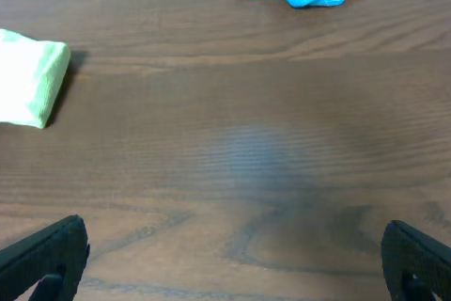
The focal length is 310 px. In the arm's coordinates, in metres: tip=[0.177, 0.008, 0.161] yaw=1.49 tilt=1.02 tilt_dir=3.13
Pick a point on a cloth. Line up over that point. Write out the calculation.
Cloth: at (11, 69)
Where the gripper would land: (256, 296)
Gap right in the picture ~ -0.269 m
Gap up in the picture ~ 0.226 m
Picture right, in the arm's axes = (cos(yaw), sin(yaw)) = (cos(1.49), sin(1.49)) = (0.081, 0.997)
Picture up, in the arm's axes = (-sin(yaw), cos(yaw)) = (-0.997, 0.081)
Move = gap right * picture right + gap up * picture up = -0.269 * (0.081, 0.997) + 0.226 * (-0.997, 0.081) = (-0.247, -0.250) m
New position = tip + move = (0.177, 0.008) + (-0.247, -0.250) = (-0.070, -0.242) m
Distance to move = sqrt((-0.247)**2 + (-0.250)**2) = 0.351 m
Lined up already (within 0.02 m)? 0.351 >= 0.02, so no
